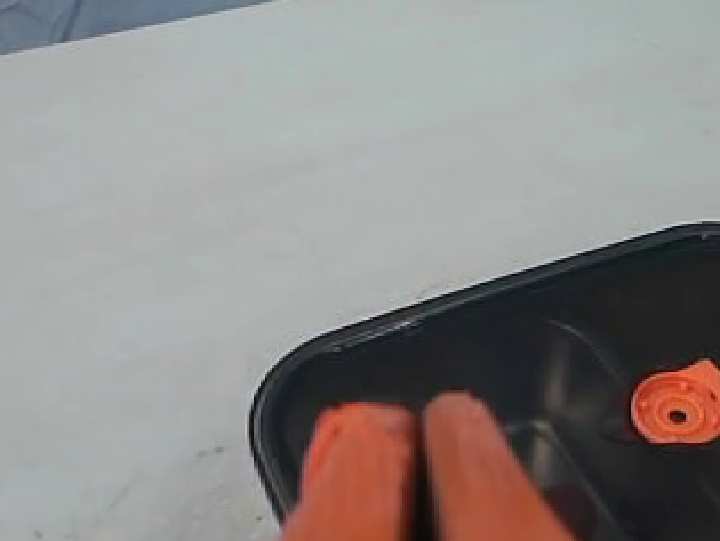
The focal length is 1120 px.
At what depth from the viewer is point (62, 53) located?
24.64 inches

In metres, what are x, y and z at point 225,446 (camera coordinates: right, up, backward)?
(-0.050, -0.065, -0.425)

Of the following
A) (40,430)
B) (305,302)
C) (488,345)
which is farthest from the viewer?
(305,302)

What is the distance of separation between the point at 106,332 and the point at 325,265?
0.10 m

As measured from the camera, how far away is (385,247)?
0.51 m

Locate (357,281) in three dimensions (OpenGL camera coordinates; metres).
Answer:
(-0.001, -0.005, -0.490)

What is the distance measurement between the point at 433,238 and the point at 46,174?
189 mm

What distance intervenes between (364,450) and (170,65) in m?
0.54

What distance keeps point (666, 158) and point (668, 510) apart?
0.24m

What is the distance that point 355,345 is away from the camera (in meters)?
0.38

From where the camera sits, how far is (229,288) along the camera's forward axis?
48.7cm

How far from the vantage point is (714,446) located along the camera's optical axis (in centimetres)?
34.7

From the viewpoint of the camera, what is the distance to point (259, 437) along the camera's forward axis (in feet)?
1.15

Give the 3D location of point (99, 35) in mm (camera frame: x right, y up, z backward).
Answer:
(-162, 147, -701)

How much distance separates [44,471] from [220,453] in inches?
2.45

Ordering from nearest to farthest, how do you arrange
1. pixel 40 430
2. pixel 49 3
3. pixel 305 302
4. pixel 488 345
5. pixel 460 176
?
pixel 488 345 < pixel 40 430 < pixel 305 302 < pixel 460 176 < pixel 49 3

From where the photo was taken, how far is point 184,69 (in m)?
0.61

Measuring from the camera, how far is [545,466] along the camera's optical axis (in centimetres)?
41.4

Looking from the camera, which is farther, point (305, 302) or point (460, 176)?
point (460, 176)

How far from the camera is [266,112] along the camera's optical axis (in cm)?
58.6

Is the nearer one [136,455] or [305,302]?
[136,455]

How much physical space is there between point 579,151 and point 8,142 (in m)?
0.29

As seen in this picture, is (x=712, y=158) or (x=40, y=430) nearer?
(x=40, y=430)
